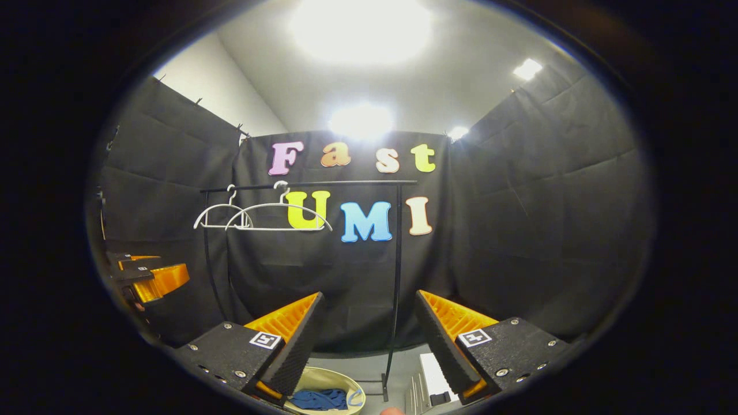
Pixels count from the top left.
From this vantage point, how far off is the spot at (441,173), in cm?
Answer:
approximately 134.5 cm
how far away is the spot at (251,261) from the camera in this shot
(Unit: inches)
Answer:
approximately 40.9 in
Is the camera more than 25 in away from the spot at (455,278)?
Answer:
yes
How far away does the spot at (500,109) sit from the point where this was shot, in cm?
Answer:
approximately 74.9 cm
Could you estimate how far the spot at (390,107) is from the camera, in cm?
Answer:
approximately 260.6 cm
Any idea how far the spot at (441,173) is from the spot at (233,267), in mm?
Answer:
approximately 1770 mm
